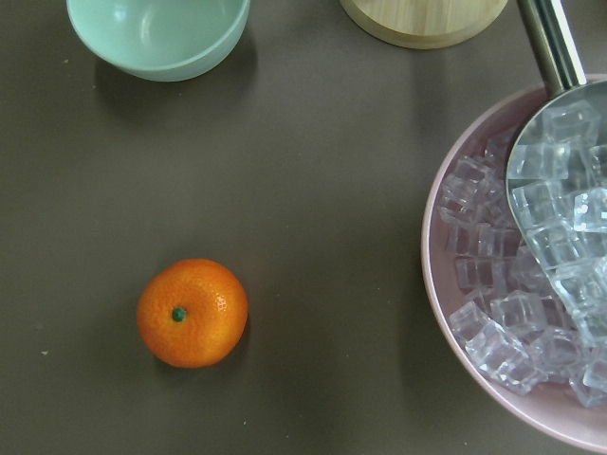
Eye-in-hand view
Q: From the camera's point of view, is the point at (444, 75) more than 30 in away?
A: No
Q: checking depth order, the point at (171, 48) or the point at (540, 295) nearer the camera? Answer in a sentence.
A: Between the point at (171, 48) and the point at (540, 295), the one closer to the camera is the point at (540, 295).
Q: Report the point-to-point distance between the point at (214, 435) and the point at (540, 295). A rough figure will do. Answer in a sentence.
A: A string stretched from the point at (214, 435) to the point at (540, 295) would measure 9 in.
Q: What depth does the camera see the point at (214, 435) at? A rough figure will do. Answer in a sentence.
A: The camera sees the point at (214, 435) at a depth of 12 in.
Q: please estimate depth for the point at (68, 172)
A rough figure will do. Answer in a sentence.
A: The image puts the point at (68, 172) at a depth of 14 in.
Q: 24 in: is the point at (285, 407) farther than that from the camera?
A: No
